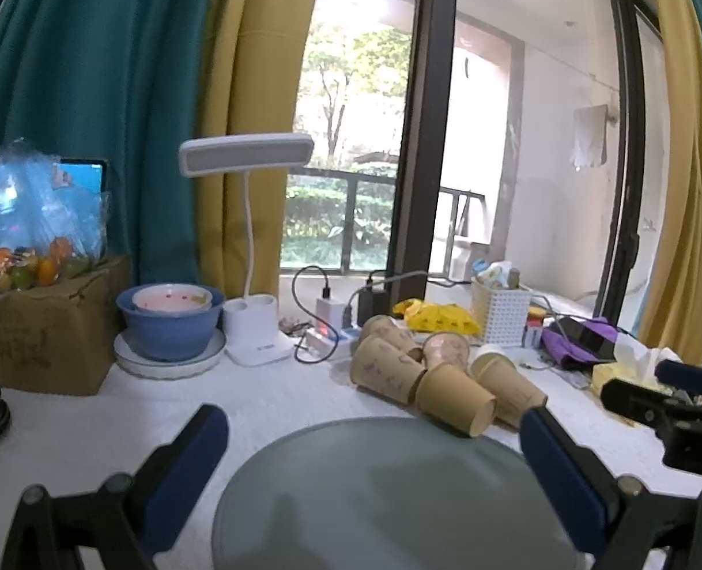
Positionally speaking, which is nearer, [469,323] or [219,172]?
[219,172]

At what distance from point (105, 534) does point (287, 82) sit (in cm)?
56.9

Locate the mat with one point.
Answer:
[391,543]

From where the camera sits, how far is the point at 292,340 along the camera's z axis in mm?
526

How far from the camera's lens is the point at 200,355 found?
443 millimetres

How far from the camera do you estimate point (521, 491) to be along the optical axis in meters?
0.260

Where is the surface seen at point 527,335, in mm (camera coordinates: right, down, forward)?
(329, 91, 601)

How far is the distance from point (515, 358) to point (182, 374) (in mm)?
523

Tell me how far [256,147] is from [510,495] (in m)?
0.424

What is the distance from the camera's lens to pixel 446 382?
14.52 inches

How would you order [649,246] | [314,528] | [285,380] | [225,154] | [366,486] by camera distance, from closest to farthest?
1. [314,528]
2. [366,486]
3. [225,154]
4. [285,380]
5. [649,246]

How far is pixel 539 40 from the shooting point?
94.5 centimetres

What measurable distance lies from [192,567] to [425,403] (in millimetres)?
293

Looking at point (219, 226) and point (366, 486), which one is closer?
point (366, 486)

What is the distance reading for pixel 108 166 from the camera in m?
0.438

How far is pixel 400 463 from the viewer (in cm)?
30.2

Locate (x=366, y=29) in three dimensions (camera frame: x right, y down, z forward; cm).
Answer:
(3.2, -73.0, 81.5)

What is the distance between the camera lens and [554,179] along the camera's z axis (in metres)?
1.100
